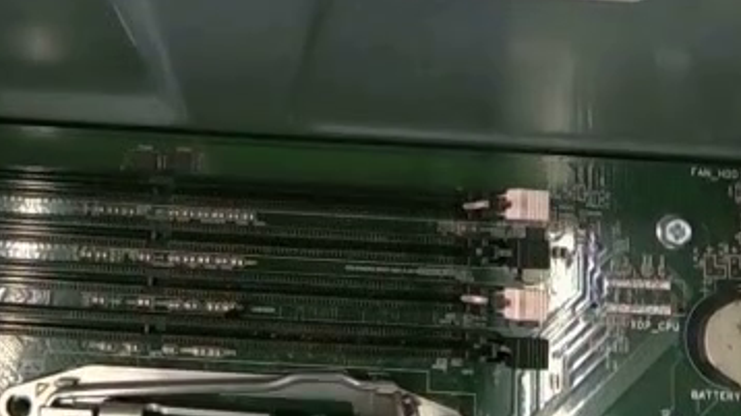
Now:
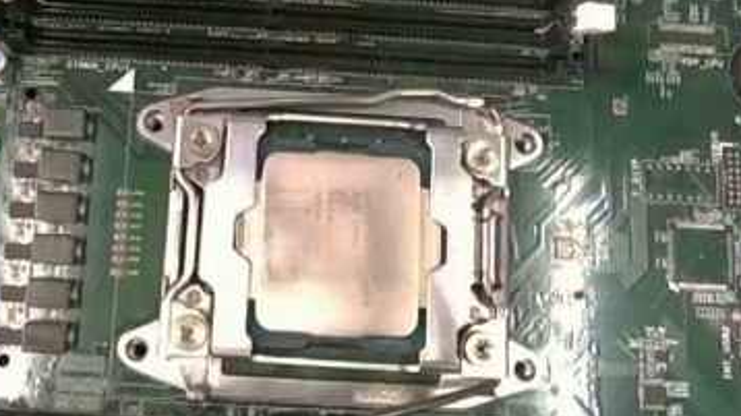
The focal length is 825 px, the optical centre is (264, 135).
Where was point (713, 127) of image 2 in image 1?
[664, 404]
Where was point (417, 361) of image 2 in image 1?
out of view
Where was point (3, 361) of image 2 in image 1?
out of view
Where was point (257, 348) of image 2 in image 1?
out of view
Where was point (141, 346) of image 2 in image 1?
out of view
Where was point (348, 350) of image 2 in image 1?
out of view
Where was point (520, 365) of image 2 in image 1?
out of view
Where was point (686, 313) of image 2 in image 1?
out of view
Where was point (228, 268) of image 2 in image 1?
out of view
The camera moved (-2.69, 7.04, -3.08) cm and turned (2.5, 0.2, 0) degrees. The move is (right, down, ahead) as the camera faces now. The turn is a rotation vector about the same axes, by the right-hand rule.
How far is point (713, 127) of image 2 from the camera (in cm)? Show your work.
Match in image 1: (664, 404)
Lens distortion: small
With the camera's turn undone = (664, 404) rotated by (-2.5, -0.2, 0) degrees = (667, 444)
Shift in y = 444 - 127 = 317 px
Pixels from centre = 444 - 135 = 309 px
Depth = (focal length * move down - pixels from centre * move ahead) / shift = (825 * 7.04 - 309 * (-3.08)) / 317 = (5808 - (-951.72)) / 317 = 6759.72 / 317 = 21.3 cm
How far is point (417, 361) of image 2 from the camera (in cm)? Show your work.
Match in image 1: out of view, so can't triangulate
Estimated depth ≈ 19.3 cm
